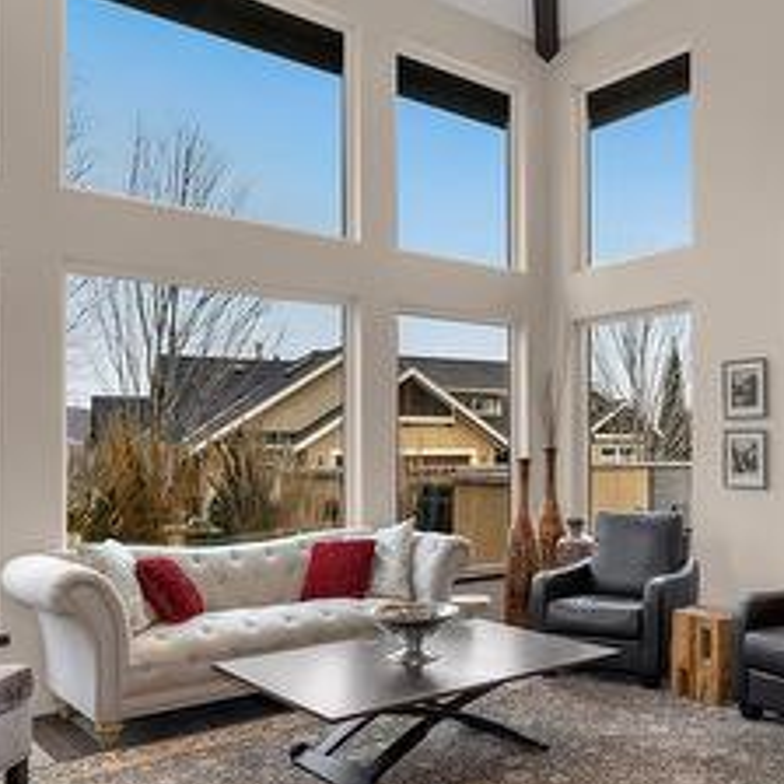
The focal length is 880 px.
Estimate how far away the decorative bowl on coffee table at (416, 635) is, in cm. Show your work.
Edge pixels: (376, 615), (458, 615)
Real size ≈ 33.3 cm
Apparent size = 458 - 376 = 82 px
Distance = focal length × real size / apparent size = 880 × 33.3 / 82 = 357.4 cm
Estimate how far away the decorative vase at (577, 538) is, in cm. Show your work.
Edge pixels: (572, 516), (572, 563)
Real size ≈ 32.9 cm
Apparent size = 563 - 516 = 47 px
Distance = focal length × real size / apparent size = 880 × 32.9 / 47 = 616.0 cm
